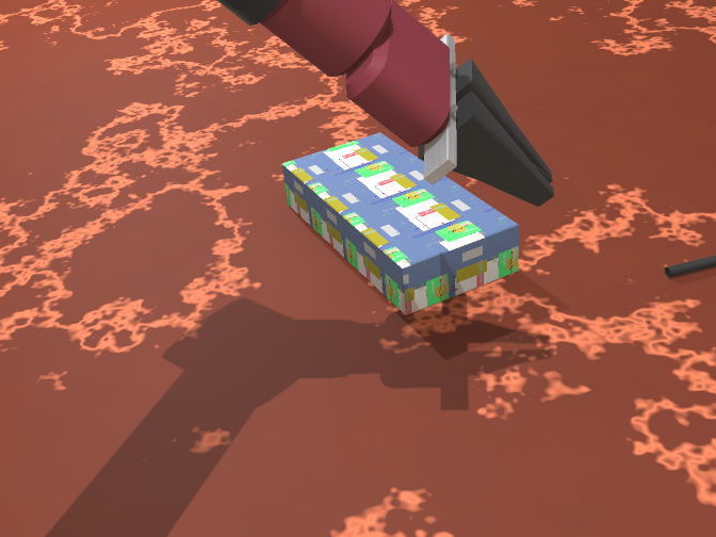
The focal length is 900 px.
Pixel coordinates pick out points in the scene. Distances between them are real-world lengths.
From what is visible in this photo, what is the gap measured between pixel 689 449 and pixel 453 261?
0.180 m

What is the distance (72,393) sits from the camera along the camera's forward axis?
20.98 inches

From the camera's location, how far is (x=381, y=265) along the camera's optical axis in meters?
0.578

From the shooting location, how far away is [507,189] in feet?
1.427

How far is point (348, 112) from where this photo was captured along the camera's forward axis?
847 millimetres

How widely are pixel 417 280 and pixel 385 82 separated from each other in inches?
8.13

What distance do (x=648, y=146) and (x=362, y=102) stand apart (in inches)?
16.65

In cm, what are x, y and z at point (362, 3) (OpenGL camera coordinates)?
(0.2, 10.9, -37.2)

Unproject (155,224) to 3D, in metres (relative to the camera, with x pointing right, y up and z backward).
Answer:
(-0.159, 0.035, -0.699)

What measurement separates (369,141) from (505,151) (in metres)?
0.299

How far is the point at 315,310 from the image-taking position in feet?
1.915

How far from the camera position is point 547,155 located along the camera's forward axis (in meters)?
0.738

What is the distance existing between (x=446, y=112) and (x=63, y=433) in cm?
28.5

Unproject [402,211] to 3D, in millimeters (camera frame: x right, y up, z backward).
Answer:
(30, 38, -608)

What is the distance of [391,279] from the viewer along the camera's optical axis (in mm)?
571

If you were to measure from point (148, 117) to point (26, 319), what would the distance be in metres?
0.333

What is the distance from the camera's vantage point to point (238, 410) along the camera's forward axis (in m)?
0.508

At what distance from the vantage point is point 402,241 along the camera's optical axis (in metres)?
0.576
